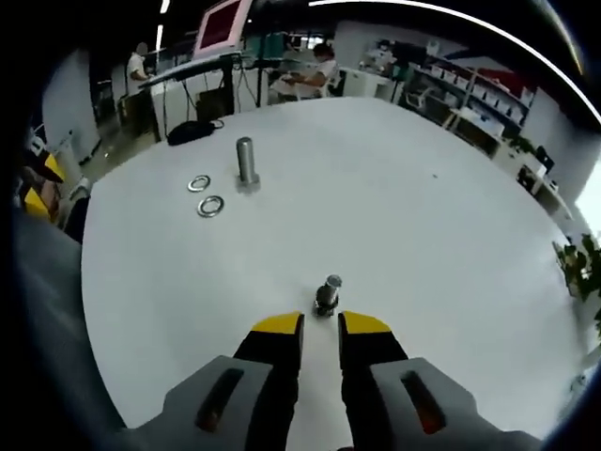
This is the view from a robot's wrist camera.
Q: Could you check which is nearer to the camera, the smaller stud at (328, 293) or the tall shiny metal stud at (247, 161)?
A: It looks like the smaller stud is nearer.
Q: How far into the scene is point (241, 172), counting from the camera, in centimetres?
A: Its depth is about 22.7 cm.
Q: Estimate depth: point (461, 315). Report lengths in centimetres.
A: Depth: 15.3 cm.
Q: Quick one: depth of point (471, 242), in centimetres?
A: That's 22.7 cm.
